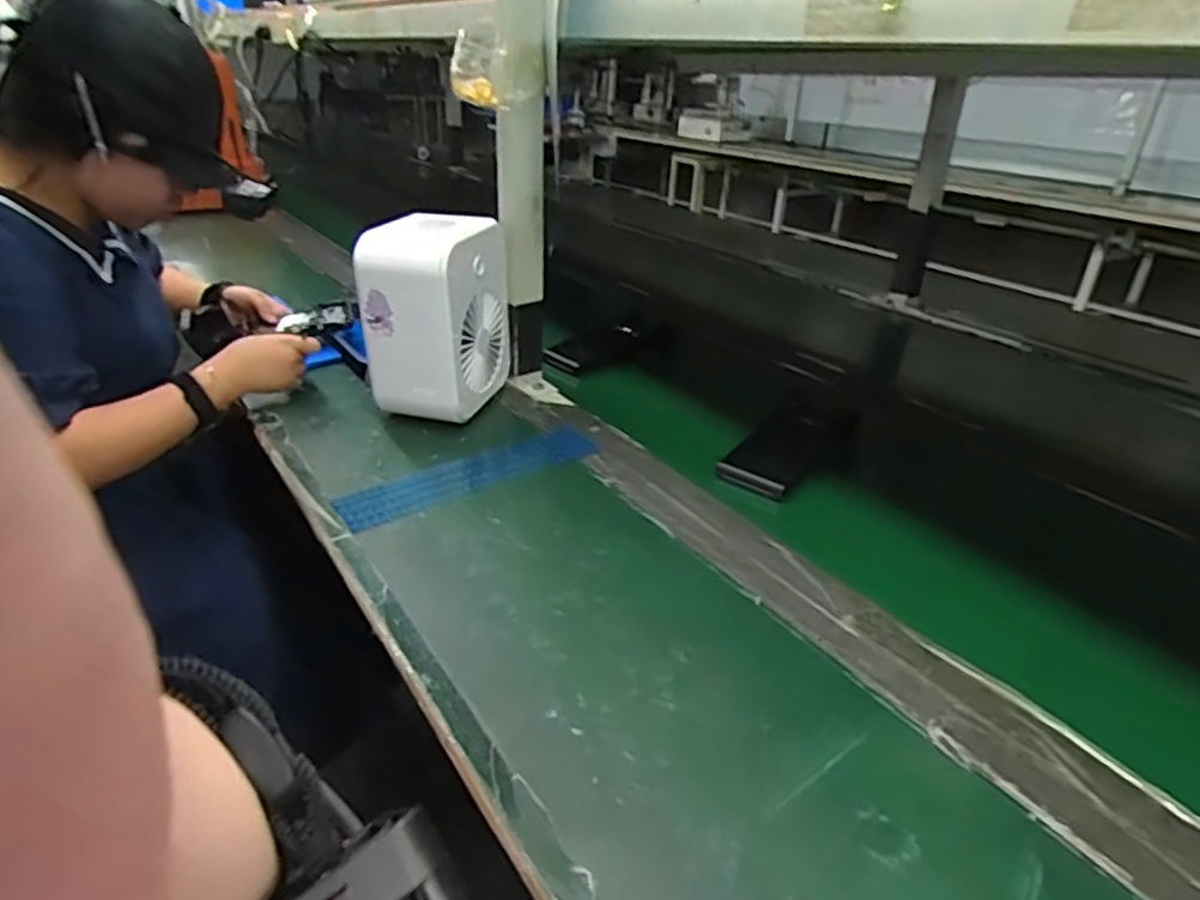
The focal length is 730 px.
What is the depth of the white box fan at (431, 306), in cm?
79.8
